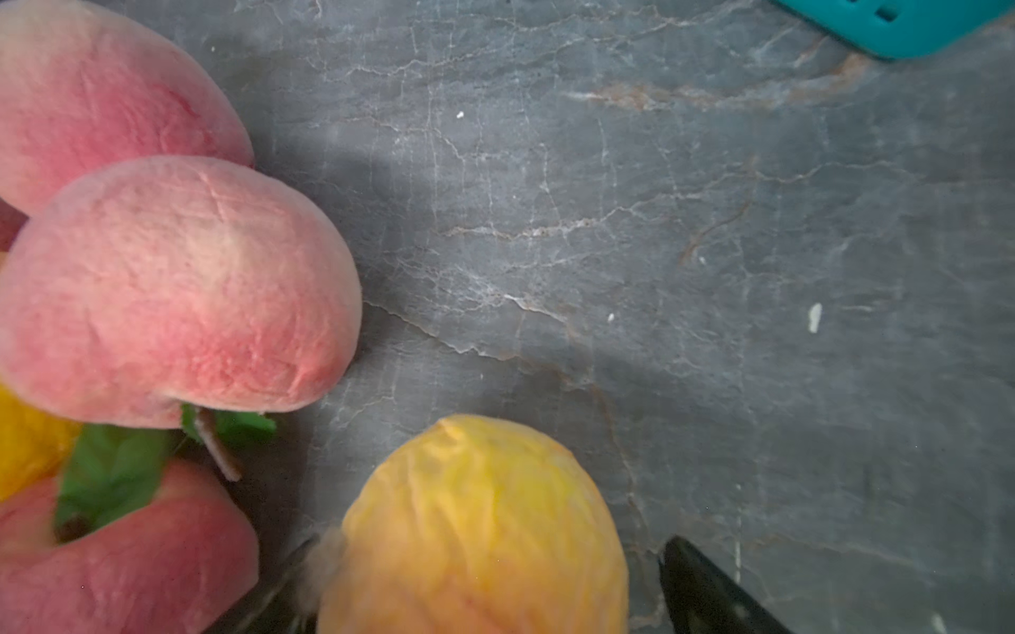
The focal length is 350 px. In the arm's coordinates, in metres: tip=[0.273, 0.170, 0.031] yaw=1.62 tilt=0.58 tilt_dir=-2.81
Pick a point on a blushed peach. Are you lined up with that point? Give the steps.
Blushed peach: pixel (181, 282)
Spot straight below the gripper: (513, 481)
Offset right in the image ~ -0.059 m
Offset up in the image ~ 0.054 m
Image right, in the arm's axes = (cos(yaw), sin(yaw)) = (cos(1.62), sin(1.62)) = (-0.049, 0.999)
Image up, in the arm's axes = (-sin(yaw), cos(yaw)) = (-0.999, -0.049)
Move = offset right * image right + offset up * image up = -0.059 * (-0.049, 0.999) + 0.054 * (-0.999, -0.049) = (-0.051, -0.062) m
Target = tip + move = (0.273, 0.170) + (-0.051, -0.062) = (0.222, 0.108) m
Length of the move = sqrt((-0.051)**2 + (-0.062)**2) = 0.080 m
Lined up (within 0.02 m)? 0.080 >= 0.02, so no
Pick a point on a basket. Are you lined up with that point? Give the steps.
Basket: pixel (896, 29)
Spot straight below the gripper: (513, 481)
Offset right in the image ~ 0.119 m
Offset up in the image ~ 0.133 m
Image right, in the arm's axes = (cos(yaw), sin(yaw)) = (cos(1.62), sin(1.62)) = (-0.049, 0.999)
Image up, in the arm's axes = (-sin(yaw), cos(yaw)) = (-0.999, -0.049)
Move = offset right * image right + offset up * image up = 0.119 * (-0.049, 0.999) + 0.133 * (-0.999, -0.049) = (-0.139, 0.112) m
Target = tip + move = (0.273, 0.170) + (-0.139, 0.112) = (0.134, 0.282) m
Length of the move = sqrt((-0.139)**2 + 0.112**2) = 0.179 m
Lined up (within 0.02 m)? 0.179 >= 0.02, so no
